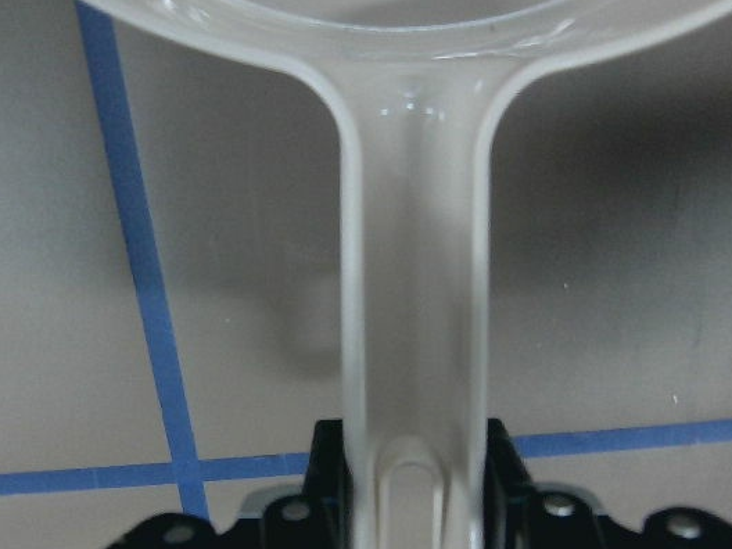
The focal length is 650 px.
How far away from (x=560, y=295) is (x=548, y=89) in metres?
0.068

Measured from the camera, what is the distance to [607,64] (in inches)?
7.79

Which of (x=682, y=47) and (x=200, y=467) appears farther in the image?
(x=200, y=467)

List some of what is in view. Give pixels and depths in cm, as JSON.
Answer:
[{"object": "dustpan handle", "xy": [415, 379], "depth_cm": 15.4}]

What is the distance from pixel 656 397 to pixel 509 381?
0.055 meters

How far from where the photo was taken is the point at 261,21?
185 millimetres

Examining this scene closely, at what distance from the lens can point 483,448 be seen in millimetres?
137

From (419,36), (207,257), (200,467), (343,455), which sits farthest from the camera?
(200,467)

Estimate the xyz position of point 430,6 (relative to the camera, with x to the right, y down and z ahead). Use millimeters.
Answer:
(18, -76, 187)

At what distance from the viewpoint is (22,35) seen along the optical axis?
0.190m

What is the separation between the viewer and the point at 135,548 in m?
0.098

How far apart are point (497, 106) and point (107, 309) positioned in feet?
0.477

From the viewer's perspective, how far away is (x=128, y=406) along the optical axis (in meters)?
0.229

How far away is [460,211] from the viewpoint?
150mm

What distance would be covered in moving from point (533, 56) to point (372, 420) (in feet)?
0.306

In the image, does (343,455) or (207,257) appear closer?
(343,455)

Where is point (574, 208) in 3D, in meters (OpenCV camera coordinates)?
(0.068, -0.021, 0.212)

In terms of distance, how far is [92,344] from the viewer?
221mm
